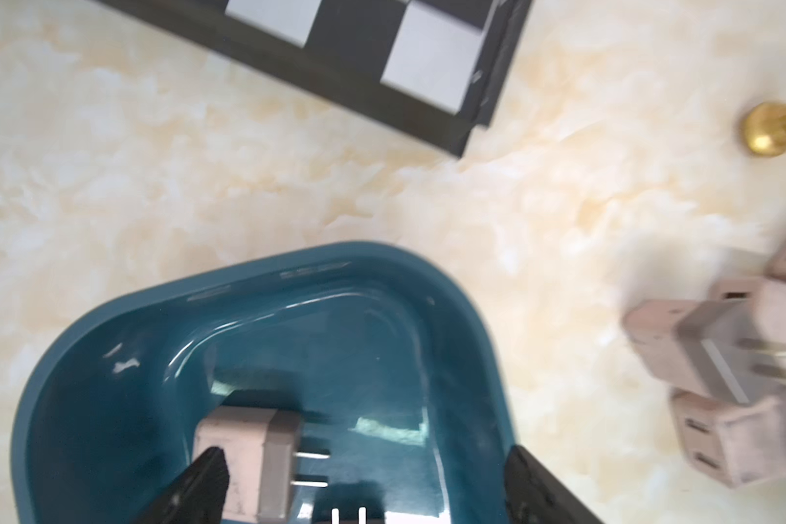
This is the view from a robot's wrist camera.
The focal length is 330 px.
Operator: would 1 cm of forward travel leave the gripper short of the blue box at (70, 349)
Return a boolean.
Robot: True
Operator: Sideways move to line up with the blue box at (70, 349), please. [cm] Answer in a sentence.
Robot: The arm's lateral step to align the jaws with the blue box at (70, 349) is 10.0 cm to the left.
